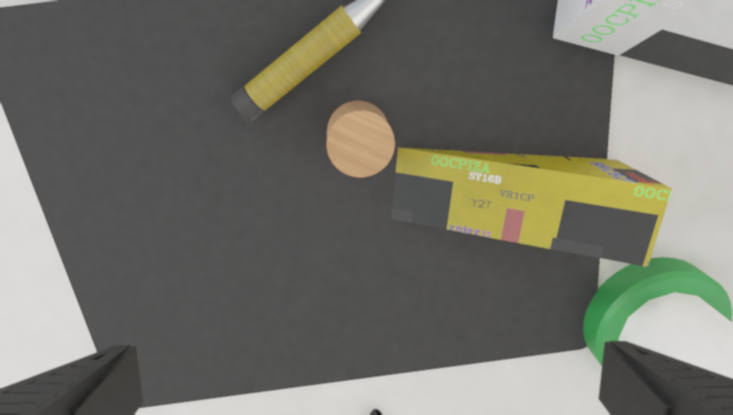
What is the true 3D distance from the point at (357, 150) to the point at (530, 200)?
9.9cm
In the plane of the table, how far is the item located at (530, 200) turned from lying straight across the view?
4°
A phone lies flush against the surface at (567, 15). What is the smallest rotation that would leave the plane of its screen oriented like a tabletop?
90°
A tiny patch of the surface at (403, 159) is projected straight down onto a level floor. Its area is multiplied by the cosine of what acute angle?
21°
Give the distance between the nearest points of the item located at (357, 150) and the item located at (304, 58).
2.4cm
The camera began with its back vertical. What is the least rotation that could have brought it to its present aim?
68°
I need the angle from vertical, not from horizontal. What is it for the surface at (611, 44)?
28°
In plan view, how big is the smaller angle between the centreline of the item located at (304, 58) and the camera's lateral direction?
37°
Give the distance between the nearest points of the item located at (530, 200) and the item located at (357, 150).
0.8cm
